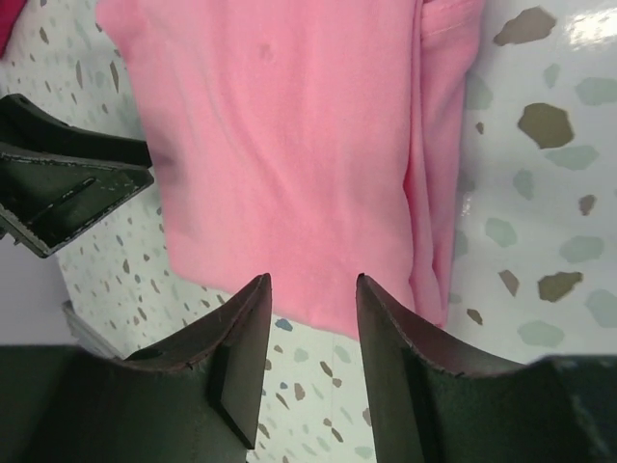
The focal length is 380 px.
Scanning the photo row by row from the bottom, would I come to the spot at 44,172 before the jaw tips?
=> No.
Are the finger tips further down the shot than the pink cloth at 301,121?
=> Yes.
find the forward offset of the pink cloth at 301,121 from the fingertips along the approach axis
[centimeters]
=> 8.6 centimeters.
